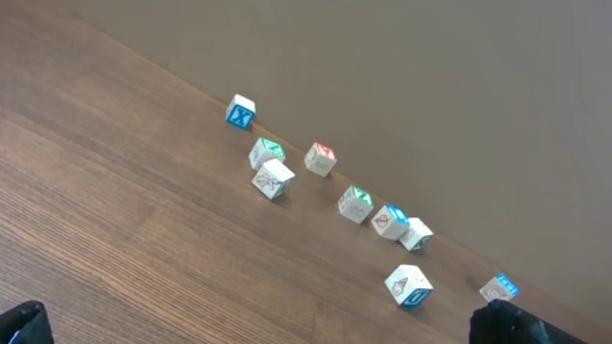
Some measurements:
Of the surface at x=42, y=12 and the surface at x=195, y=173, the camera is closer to the surface at x=195, y=173.
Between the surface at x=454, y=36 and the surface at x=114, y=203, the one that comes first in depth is the surface at x=114, y=203.
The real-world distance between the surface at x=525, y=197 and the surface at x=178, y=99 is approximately 0.50 meters.
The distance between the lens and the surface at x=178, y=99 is 0.55 meters.
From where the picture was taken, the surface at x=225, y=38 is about 0.58 meters away.
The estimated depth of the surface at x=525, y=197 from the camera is 0.65 meters.
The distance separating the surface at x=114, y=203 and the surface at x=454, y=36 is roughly 0.45 meters.
